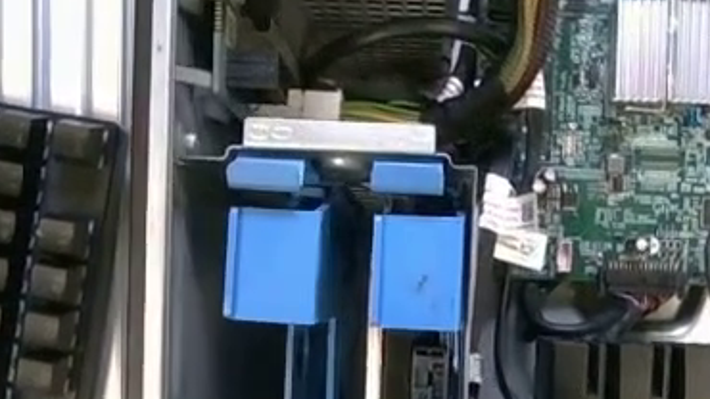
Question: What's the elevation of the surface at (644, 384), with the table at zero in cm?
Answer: 8.9 cm.

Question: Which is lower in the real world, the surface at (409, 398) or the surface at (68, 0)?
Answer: The surface at (68, 0).

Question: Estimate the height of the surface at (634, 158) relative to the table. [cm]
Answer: 1.5 cm.

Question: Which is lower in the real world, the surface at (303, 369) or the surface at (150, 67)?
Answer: The surface at (303, 369).

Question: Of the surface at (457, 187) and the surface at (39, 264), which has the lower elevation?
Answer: The surface at (39, 264).

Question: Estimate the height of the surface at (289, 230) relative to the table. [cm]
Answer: 15.6 cm.

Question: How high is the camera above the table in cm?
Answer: 33.1 cm.

